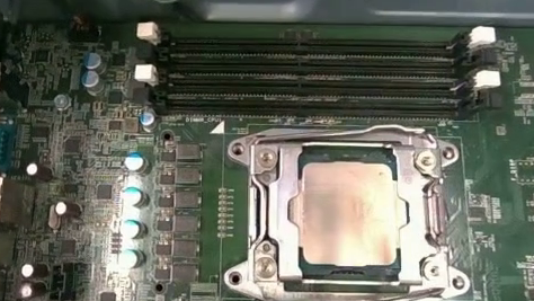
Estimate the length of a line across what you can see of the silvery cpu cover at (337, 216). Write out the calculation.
Real size ≈ 8.3 cm
Edge pixels: (249, 220), (445, 212)
Size in pixels = √((445 − 249)² + (220 − 212)²) = 196 px
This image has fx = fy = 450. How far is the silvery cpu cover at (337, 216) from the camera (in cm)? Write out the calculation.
Distance = focal length × real size ÷ size in pixels = 450 × 8.3 ÷ 196 = 19.1 cm
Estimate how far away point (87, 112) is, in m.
0.21
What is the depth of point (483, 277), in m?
0.19
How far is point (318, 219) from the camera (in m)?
0.19
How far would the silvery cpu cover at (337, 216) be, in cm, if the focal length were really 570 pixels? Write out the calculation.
Distance = focal length × real size ÷ size in pixels = 570 × 8.3 ÷ 196 = 24.1 cm
